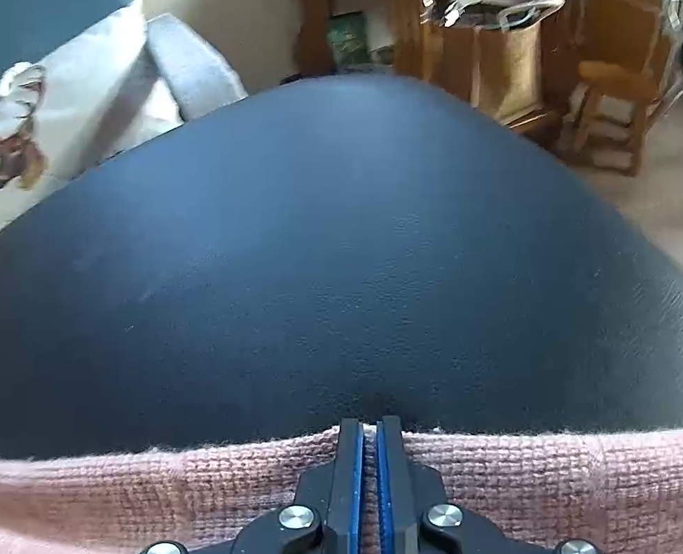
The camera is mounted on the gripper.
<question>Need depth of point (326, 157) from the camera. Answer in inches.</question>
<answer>8.8</answer>
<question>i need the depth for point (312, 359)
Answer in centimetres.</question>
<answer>14.5</answer>
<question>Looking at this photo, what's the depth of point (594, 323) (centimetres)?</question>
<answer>13.5</answer>
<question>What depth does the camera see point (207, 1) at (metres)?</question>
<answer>0.872</answer>
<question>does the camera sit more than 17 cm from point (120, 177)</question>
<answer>Yes</answer>
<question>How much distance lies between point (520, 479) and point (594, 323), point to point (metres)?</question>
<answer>0.068</answer>
